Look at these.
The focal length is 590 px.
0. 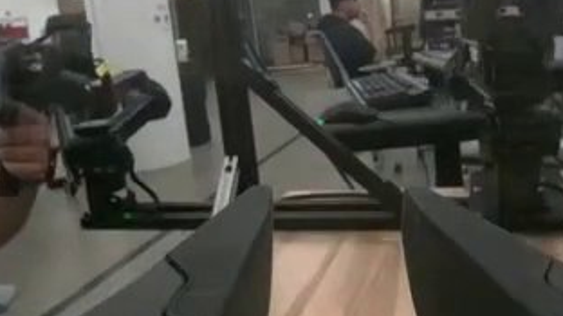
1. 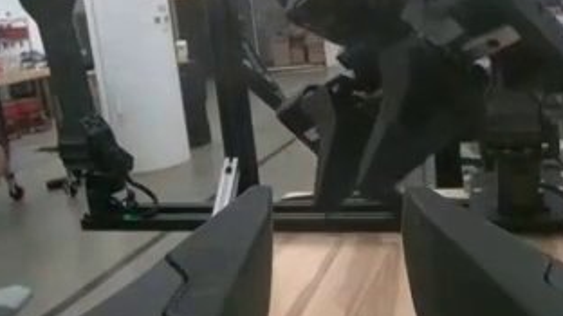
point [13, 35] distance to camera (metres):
4.639
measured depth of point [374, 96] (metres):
0.342
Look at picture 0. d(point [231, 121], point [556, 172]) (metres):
0.425
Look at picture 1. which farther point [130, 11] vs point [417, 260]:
point [130, 11]
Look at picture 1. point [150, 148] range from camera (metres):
4.660
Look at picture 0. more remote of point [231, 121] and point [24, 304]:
point [24, 304]
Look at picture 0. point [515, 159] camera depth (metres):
0.710
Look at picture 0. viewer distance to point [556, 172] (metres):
0.730
